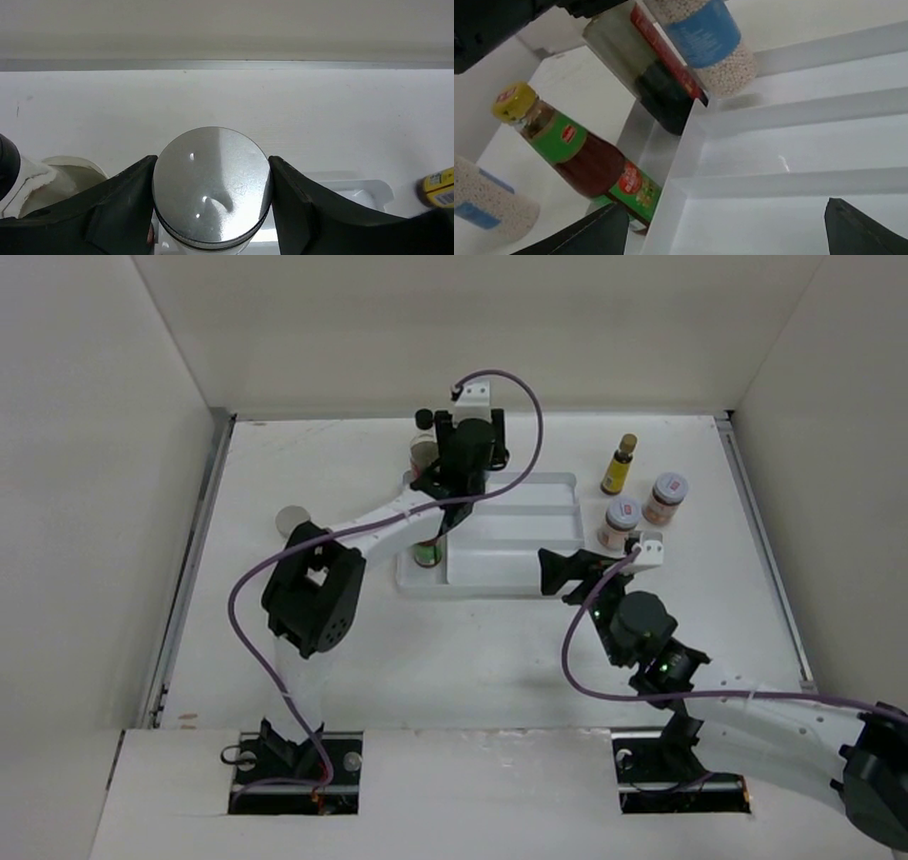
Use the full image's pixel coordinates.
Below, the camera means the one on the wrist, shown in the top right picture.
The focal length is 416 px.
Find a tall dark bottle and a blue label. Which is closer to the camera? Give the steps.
Tall dark bottle: pixel (648, 74), depth ≈ 41.9 cm
Blue label: pixel (706, 31), depth ≈ 34.8 cm
Compare the depths: 34.8 < 41.9
Closer to the camera: blue label
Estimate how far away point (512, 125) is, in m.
0.308
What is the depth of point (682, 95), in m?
0.450
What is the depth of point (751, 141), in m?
0.433
